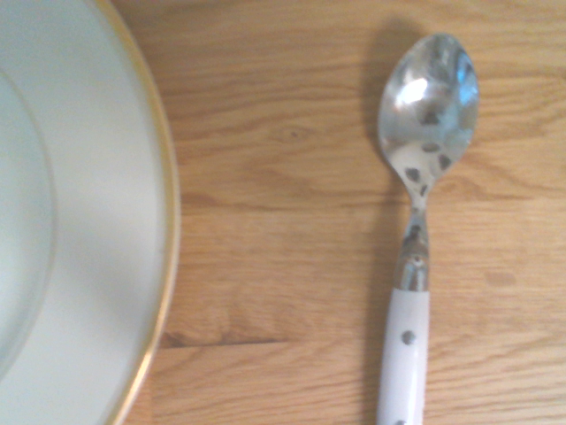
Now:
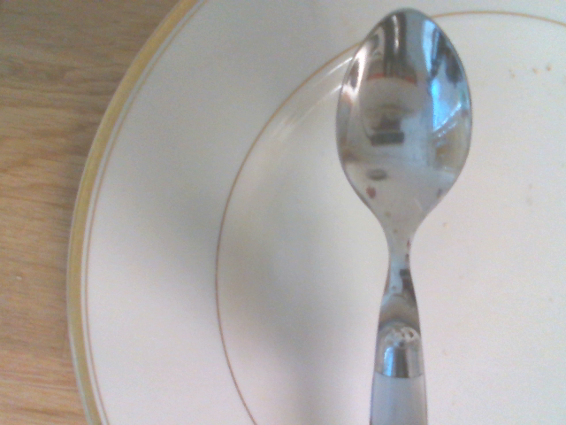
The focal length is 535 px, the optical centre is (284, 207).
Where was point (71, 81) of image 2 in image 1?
out of view
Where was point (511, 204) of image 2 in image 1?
out of view
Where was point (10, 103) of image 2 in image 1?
out of view
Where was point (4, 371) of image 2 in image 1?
out of view
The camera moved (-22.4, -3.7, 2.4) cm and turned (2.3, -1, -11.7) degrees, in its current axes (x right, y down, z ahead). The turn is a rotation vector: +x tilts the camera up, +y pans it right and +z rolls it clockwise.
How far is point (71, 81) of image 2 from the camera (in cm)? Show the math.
Match in image 1: out of view, so can't triangulate
Depth by eye ≈ 18.0 cm
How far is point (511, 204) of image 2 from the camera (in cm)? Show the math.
Match in image 1: out of view, so can't triangulate
Depth by eye ≈ 17.5 cm
